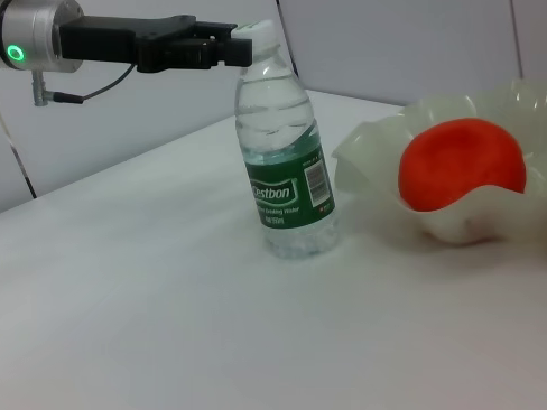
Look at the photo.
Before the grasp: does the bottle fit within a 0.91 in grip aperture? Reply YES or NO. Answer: NO
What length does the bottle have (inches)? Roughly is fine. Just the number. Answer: 7
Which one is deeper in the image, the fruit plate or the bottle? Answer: fruit plate
